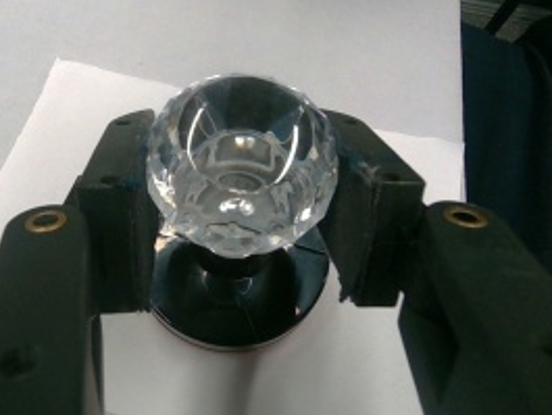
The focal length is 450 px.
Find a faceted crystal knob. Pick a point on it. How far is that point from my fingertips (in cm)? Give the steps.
Where the fingertips would meet: at (231, 160), depth ≈ 10.8 cm
Faceted crystal knob: at (242, 147), depth ≈ 8.1 cm
Ahead = object depth - fingertip depth = 8.1 - 10.8 = -2.7 cm
Right of the fingertips ≈ 0.1 cm
Down from the fingertips ≈ -0.1 cm
Straight-line distance = √(ahead² + right² + down²) = √((-2.7)² + 0.1² + (-0.1)²) = 2.7 cm
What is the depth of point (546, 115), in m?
0.255
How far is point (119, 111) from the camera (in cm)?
15.9
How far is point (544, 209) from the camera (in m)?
0.227
